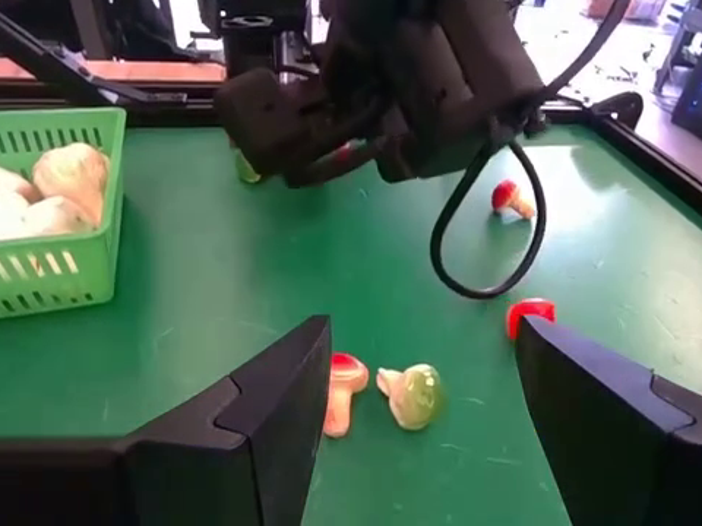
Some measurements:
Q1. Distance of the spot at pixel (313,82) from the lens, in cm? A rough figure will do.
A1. Around 30 cm

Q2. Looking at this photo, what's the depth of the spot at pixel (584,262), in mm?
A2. Around 325 mm

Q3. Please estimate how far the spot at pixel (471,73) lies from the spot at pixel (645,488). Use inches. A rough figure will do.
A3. Around 7 in

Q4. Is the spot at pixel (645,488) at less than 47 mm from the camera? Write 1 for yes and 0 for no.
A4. 0

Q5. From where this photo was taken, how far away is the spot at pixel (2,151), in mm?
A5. Around 331 mm

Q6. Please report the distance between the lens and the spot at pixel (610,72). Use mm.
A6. Around 3307 mm

